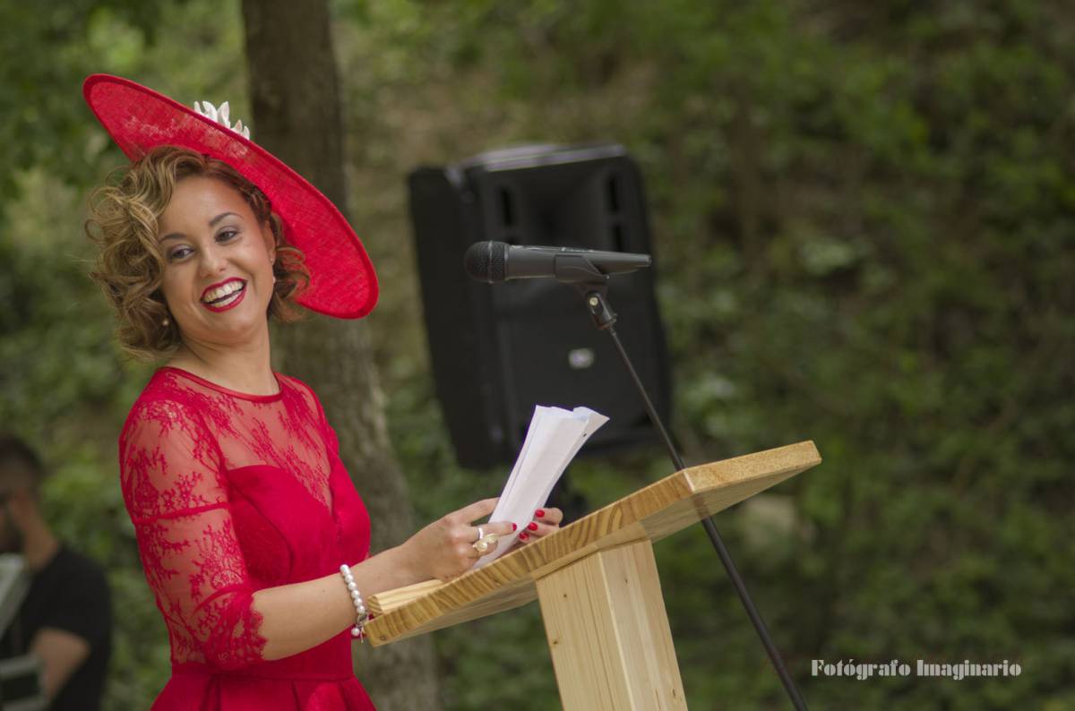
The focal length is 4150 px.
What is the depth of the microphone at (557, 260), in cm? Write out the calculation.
Edges: (465, 261), (651, 263)
Physical size parallel to the image plane ≈ 23.4 cm
Apparent size = √((651 - 465)² + (263 - 261)²) = 186 px
Distance from the camera = focal length · physical size / apparent size = 4150 · 23.4 / 186 = 522.1 cm
